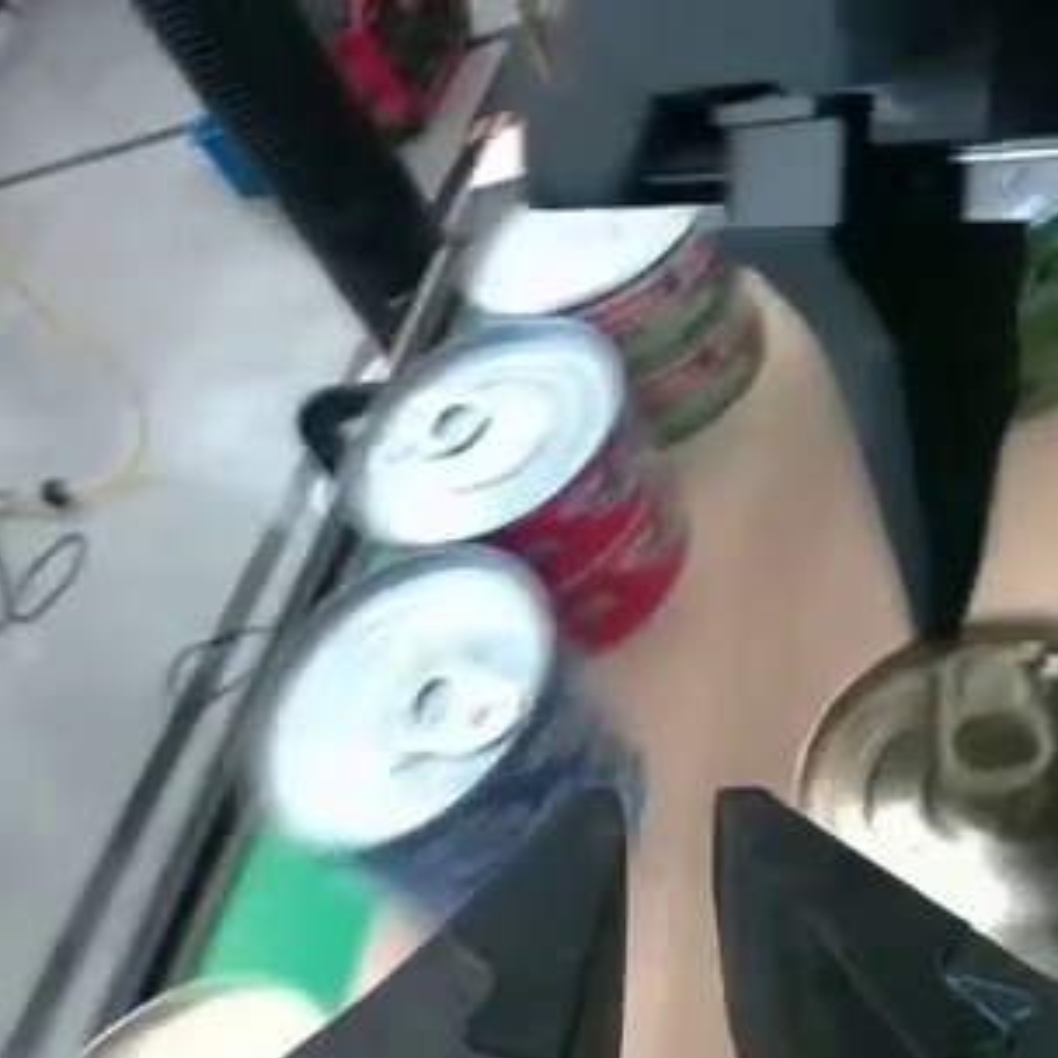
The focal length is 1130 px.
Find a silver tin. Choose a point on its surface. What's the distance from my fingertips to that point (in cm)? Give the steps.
Where the fingertips would meet: pixel (670, 833), depth ≈ 11.0 cm
Silver tin: pixel (499, 415), depth ≈ 32.5 cm
Forward = object depth − fingertip depth = 32.5 − 11.0 = 21.5 cm
Right of the fingertips ≈ -2.9 cm
Down from the fingertips ≈ -8.3 cm
Straight-line distance = √(forward² + right² + down²) = √(21.5² + (-2.9)² + (-8.3)²) = 23.2 cm
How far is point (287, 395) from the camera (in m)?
2.403
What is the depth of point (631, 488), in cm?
31.6
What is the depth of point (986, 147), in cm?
16.1
